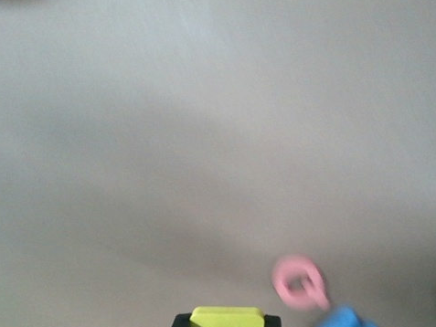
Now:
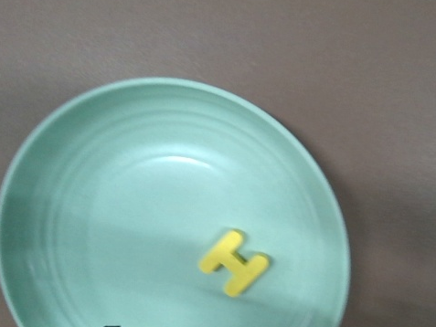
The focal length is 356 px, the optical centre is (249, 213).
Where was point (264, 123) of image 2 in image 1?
out of view
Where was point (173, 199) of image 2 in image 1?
out of view
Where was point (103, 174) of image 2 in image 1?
out of view
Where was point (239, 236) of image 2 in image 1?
out of view
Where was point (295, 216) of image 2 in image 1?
out of view
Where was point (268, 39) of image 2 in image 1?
out of view
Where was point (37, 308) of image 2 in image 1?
out of view
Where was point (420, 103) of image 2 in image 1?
out of view
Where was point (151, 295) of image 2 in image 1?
out of view
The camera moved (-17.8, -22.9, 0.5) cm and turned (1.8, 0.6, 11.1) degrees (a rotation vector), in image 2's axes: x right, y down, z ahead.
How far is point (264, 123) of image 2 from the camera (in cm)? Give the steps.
Match in image 1: out of view, so can't triangulate
Depth ~ 17.6 cm
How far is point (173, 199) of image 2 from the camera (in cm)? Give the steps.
Match in image 1: out of view, so can't triangulate
Depth ~ 21.1 cm
